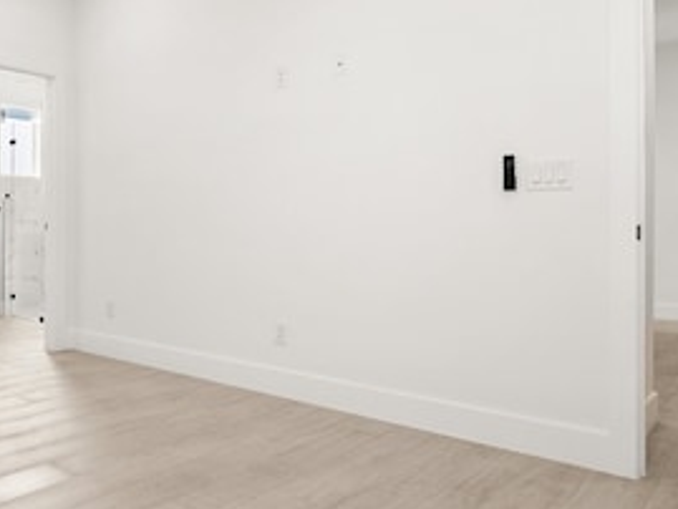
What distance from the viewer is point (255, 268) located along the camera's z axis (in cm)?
383

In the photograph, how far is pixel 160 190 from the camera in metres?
4.26

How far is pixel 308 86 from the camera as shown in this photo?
356 centimetres

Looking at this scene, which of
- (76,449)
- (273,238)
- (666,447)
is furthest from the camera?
(273,238)

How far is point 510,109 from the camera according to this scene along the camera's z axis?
2980 mm

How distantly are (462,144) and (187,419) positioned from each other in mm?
1913

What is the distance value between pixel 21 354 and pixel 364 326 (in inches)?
110

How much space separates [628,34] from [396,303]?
5.00ft

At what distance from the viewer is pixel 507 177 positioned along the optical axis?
9.73 feet

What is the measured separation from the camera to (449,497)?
2445 mm

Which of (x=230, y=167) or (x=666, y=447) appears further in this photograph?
(x=230, y=167)

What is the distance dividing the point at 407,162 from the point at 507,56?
65 cm

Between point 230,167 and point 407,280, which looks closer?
point 407,280

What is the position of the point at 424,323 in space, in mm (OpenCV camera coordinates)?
(368, 329, 3228)

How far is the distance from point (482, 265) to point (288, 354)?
4.09ft

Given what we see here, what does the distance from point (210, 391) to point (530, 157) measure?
2174 mm

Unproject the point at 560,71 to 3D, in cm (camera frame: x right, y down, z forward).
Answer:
(89, -78, 286)

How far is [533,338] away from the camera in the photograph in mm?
2967

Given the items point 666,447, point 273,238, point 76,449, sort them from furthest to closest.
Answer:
point 273,238 → point 666,447 → point 76,449

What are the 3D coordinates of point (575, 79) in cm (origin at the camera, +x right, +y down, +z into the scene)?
(94, -74, 283)

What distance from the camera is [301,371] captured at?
11.9 feet

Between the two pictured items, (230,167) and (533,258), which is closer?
(533,258)

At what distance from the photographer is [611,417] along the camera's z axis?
9.16 feet
